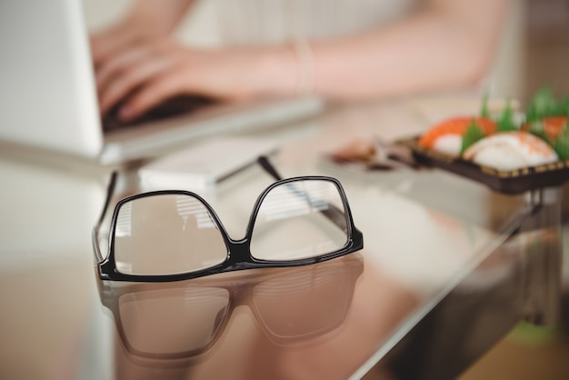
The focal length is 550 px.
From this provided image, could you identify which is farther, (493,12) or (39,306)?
(493,12)

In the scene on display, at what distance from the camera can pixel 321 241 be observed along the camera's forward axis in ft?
1.05

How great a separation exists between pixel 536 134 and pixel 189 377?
1.02 ft

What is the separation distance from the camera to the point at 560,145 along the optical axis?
378 millimetres

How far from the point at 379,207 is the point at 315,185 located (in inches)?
3.5

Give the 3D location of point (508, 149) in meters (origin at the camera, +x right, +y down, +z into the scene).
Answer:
(0.15, -0.03, 0.38)

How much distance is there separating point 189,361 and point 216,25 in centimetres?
180

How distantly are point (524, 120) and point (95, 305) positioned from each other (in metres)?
0.35

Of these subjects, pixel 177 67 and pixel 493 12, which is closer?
pixel 177 67

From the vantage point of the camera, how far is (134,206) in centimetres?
31

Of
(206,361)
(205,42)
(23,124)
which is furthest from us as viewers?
(205,42)

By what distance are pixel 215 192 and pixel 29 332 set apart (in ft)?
0.76

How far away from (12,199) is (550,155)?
43cm

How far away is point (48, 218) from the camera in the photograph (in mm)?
427

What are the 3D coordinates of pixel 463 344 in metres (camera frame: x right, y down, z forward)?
(0.08, 0.07, 0.25)

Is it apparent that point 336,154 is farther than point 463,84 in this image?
No

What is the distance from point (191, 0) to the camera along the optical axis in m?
1.37

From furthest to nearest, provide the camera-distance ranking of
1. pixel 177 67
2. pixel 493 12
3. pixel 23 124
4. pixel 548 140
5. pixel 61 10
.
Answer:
1. pixel 493 12
2. pixel 177 67
3. pixel 23 124
4. pixel 61 10
5. pixel 548 140

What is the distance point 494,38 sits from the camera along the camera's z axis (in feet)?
3.51

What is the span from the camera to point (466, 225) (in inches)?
14.0

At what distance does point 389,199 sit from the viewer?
42cm

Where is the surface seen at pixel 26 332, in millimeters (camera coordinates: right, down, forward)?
(-117, 65, 250)

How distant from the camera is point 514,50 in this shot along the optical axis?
2.75m
